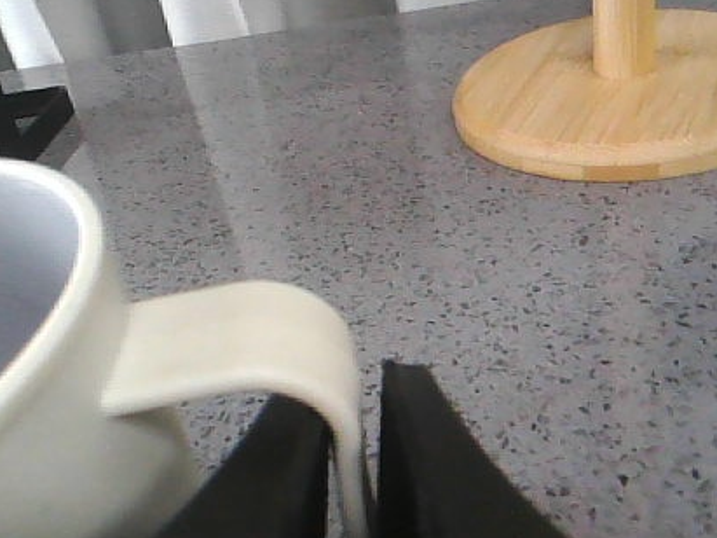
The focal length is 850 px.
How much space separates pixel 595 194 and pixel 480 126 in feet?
0.180

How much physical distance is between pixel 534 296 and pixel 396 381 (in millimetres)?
136

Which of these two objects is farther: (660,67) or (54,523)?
(660,67)

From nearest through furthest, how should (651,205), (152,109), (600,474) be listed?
(600,474) → (651,205) → (152,109)

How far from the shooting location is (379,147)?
0.332 m

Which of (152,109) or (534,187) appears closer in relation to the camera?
(534,187)

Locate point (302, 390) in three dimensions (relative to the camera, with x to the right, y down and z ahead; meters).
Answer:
(-0.006, 0.013, 0.091)

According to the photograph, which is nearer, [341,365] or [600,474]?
[341,365]

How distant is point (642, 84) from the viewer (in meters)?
0.305

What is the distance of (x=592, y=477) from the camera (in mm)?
181

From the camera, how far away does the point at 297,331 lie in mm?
96

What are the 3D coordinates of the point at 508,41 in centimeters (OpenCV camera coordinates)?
(7.1, -10.8, 39.8)

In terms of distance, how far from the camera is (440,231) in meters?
0.273

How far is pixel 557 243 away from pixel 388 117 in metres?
0.123

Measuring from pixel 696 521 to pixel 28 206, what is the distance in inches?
5.29

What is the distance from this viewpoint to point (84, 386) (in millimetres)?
84

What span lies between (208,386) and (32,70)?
1.545 feet

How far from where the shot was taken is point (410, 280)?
0.831 ft

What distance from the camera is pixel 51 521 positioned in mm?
82

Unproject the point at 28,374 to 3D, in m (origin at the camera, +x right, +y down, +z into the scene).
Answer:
(-0.029, 0.009, 0.077)

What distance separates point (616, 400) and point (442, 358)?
45mm

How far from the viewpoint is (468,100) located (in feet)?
1.067

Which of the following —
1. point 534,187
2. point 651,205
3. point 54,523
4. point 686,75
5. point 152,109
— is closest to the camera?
point 54,523
